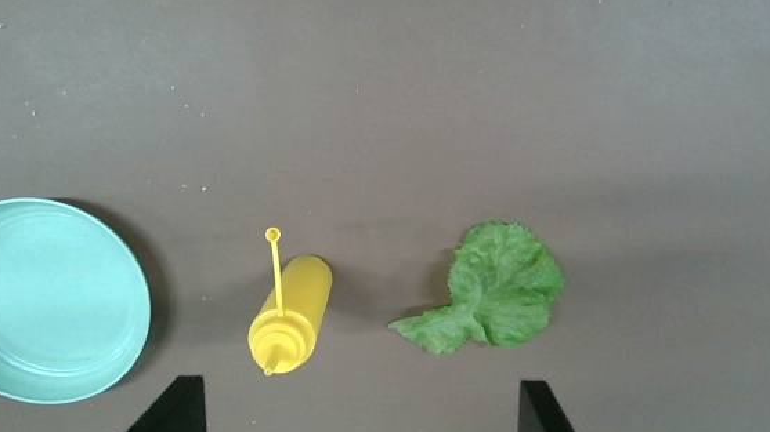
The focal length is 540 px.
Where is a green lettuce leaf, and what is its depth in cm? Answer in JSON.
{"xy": [505, 278], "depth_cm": 51.2}
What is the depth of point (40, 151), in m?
0.488
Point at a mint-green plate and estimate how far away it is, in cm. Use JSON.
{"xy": [54, 301], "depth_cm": 50.6}
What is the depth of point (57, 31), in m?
0.470
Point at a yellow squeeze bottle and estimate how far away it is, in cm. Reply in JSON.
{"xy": [284, 331], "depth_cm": 36.7}
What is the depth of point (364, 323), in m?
0.527
